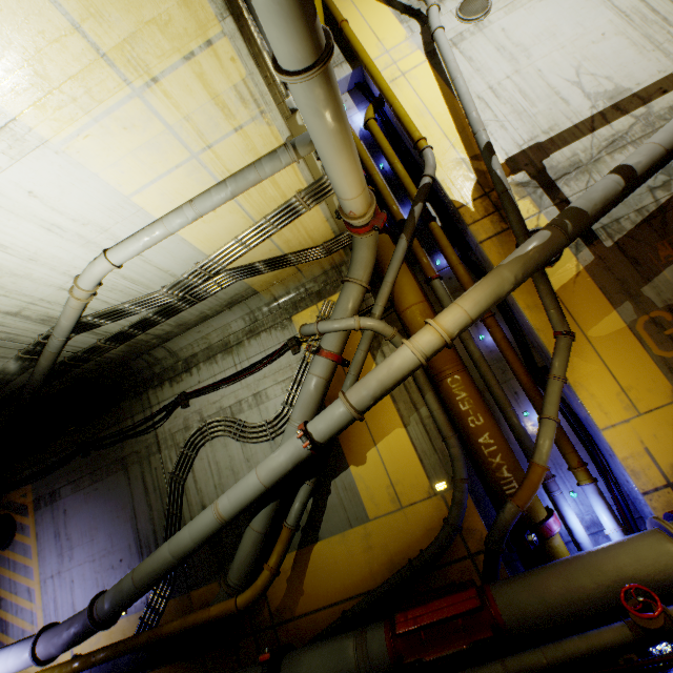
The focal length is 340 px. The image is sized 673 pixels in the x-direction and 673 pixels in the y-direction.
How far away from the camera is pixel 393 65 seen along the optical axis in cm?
857

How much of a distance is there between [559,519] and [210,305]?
7.86 m

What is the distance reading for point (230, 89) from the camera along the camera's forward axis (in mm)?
3674

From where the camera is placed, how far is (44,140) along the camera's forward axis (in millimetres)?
3432

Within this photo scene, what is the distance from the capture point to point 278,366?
24.8ft

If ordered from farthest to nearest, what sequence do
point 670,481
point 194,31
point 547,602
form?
point 670,481 → point 547,602 → point 194,31

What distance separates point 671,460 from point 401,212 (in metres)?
6.57

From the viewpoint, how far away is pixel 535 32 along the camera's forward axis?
25.3 ft

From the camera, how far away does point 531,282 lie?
6.51 m

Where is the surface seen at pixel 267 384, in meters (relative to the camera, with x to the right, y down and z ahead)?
(-1.54, 1.07, 7.52)

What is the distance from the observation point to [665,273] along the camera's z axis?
19.5ft

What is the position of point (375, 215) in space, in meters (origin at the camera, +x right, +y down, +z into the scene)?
(0.68, -2.10, 5.83)

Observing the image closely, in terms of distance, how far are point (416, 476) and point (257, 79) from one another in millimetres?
6473

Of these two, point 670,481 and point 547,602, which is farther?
point 670,481

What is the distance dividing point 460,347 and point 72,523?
9.95m

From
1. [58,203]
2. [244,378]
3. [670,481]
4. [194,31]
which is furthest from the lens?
[244,378]

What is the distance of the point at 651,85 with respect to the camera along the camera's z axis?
674cm

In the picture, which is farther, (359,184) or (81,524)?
(81,524)

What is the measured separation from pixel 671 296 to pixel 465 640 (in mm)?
6411

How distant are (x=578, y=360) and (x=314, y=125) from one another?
579 centimetres

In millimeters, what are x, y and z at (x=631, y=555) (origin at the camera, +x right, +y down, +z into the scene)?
(3808, 2830, 4344)

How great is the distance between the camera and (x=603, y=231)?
637 cm

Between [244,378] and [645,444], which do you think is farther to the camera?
[244,378]
